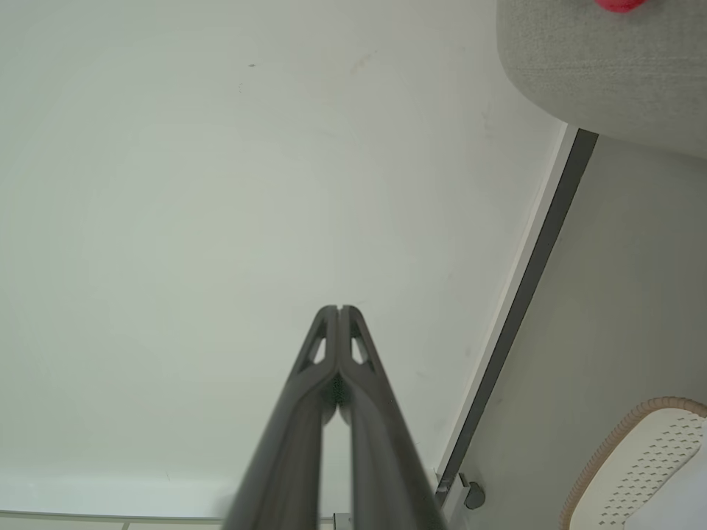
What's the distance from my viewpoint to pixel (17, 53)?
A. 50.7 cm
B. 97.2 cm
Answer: A
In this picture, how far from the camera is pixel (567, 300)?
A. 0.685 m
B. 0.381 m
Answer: A
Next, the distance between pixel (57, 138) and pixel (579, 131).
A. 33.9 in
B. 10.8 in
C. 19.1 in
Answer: A
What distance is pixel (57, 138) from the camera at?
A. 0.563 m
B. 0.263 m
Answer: A
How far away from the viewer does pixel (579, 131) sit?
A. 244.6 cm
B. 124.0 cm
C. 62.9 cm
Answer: C
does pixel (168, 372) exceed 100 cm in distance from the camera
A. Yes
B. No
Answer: B
